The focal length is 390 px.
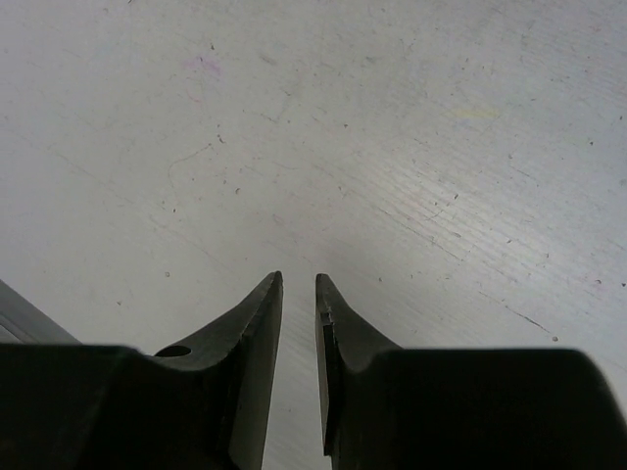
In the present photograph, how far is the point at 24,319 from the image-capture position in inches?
9.89

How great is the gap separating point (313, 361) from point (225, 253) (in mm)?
79

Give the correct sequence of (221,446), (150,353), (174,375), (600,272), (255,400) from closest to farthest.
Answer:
(174,375), (221,446), (255,400), (600,272), (150,353)

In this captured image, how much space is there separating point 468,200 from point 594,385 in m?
0.179

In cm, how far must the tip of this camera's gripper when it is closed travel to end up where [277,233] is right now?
7.3

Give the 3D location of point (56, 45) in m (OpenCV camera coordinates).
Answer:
(-0.172, -0.130, 0.253)

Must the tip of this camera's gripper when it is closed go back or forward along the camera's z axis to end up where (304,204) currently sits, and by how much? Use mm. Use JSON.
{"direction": "forward", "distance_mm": 66}

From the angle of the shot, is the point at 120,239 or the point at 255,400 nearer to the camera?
the point at 255,400

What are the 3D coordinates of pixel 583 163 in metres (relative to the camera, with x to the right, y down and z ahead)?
(0.134, -0.039, 0.188)

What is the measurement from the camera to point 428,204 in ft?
0.662

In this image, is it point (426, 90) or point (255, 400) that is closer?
point (255, 400)

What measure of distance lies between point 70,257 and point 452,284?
234 millimetres

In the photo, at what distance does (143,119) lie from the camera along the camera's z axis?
0.780 feet

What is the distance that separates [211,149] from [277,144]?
0.135 feet

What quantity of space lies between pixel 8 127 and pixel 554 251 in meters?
0.345

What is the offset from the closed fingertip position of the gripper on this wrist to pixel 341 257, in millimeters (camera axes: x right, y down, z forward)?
(21, -8, 61)

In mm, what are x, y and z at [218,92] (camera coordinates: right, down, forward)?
(-57, -89, 228)

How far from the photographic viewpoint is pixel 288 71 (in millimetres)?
220

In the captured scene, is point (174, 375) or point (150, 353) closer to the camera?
point (174, 375)

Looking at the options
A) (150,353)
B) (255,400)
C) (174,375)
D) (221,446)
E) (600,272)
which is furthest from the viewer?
(150,353)

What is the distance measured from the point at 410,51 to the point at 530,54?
6.0cm

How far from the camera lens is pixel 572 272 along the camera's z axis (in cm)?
18.7

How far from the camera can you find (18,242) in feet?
0.832

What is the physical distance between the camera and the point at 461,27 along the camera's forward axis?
0.202 meters

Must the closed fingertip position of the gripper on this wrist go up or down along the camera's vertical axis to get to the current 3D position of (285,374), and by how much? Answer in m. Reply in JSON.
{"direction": "down", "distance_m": 0.058}

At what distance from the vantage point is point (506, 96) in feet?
0.643

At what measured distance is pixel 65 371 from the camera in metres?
0.032
